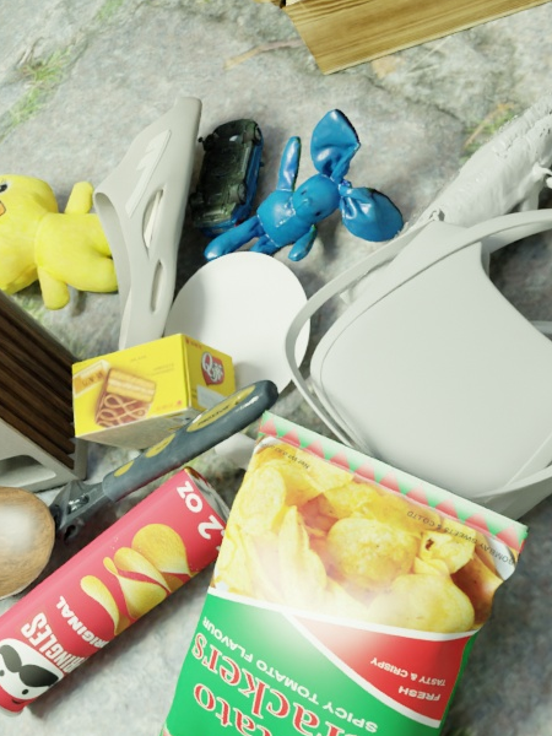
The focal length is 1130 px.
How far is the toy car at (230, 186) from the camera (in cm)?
99.1
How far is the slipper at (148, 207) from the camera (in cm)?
97.1
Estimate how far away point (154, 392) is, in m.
0.852
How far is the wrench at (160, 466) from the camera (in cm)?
84.8
